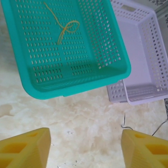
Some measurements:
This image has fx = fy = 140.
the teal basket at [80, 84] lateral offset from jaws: left: 0.011 meters
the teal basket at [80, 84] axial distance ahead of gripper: 0.175 meters
